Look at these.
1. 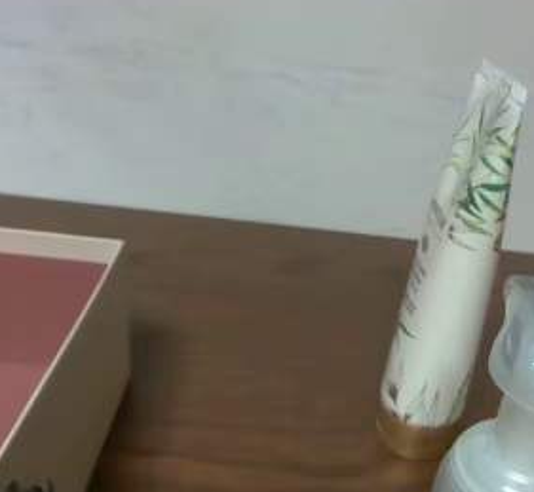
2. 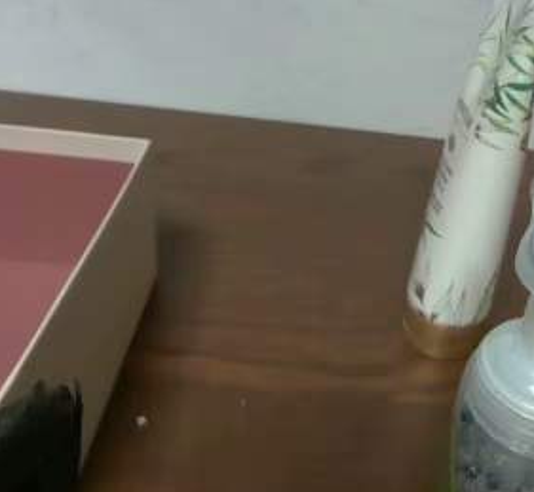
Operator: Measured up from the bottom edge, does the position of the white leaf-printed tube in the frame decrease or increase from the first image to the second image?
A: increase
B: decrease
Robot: A: increase
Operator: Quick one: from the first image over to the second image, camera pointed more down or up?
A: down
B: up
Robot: A: down
